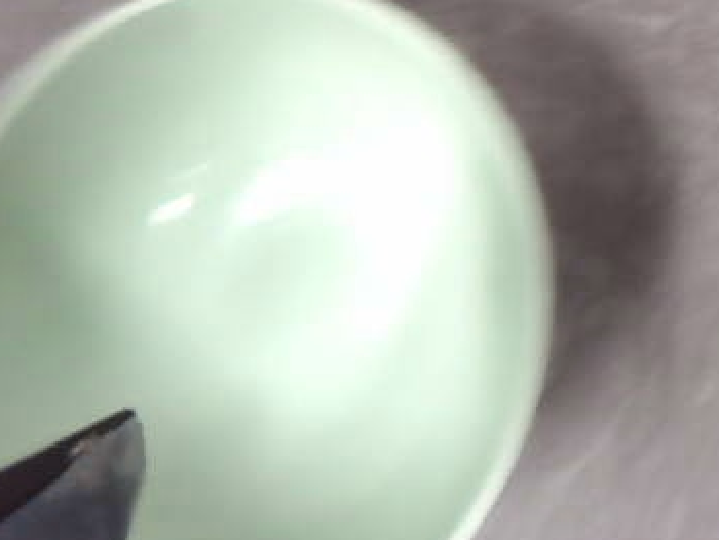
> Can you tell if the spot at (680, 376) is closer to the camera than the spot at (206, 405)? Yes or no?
Yes.
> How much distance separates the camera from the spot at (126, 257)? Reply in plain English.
22.7 cm.
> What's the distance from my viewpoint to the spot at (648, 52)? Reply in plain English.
Estimated at 21.2 cm.
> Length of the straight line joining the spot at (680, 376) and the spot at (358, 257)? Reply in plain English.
Around 7.9 cm, point to point.
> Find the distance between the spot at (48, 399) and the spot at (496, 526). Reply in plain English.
Around 10.4 cm, point to point.
